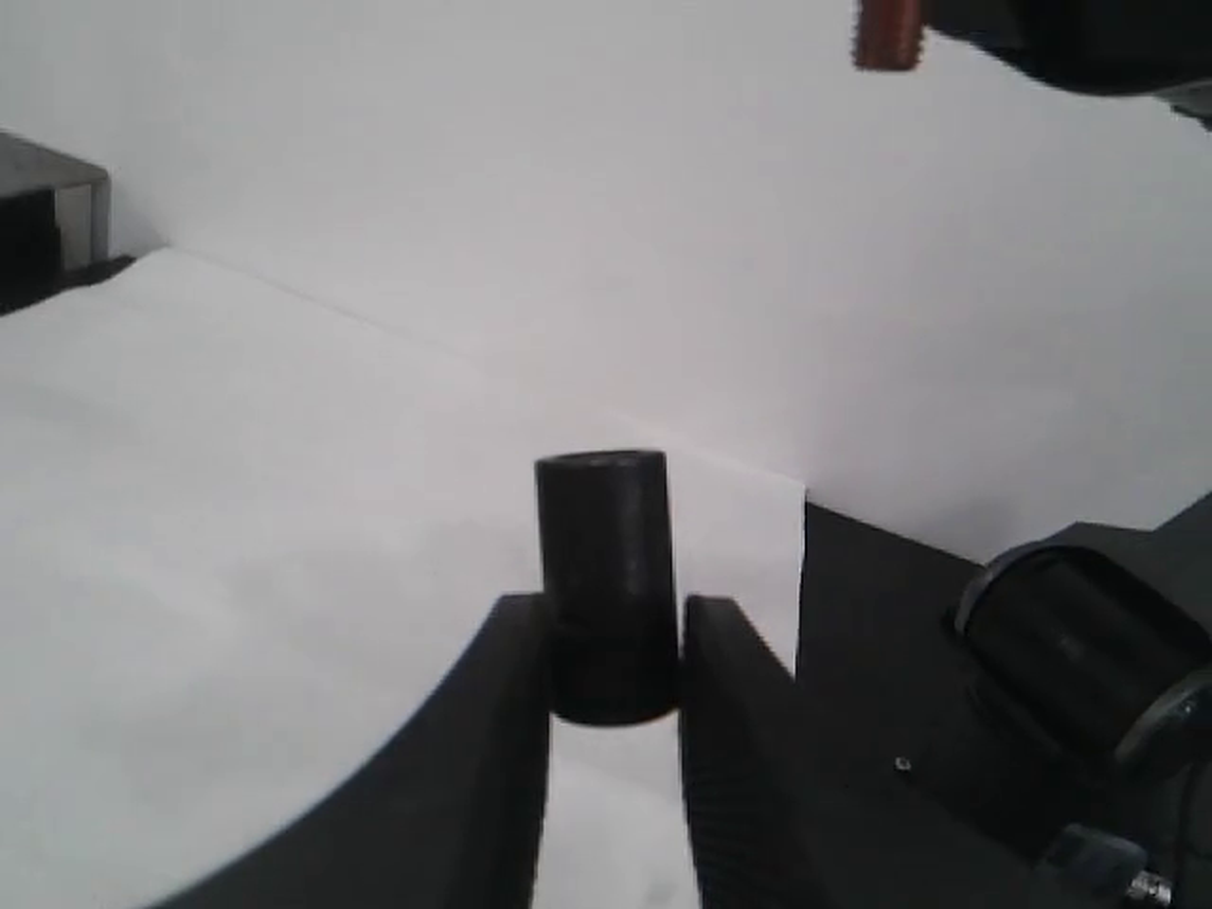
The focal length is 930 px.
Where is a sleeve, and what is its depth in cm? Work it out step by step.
Location: (603, 533)
Edge pixels: (599, 453), (621, 725)
Size in the image = √((621 - 599)² + (725 - 453)²) = 273 px
Physical size ≈ 3.3 cm
Depth = focal length · physical size / size in the image = 930 · 3.3 / 273 = 11.2 cm
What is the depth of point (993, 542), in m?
0.654
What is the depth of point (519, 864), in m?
0.092
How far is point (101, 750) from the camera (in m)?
0.385
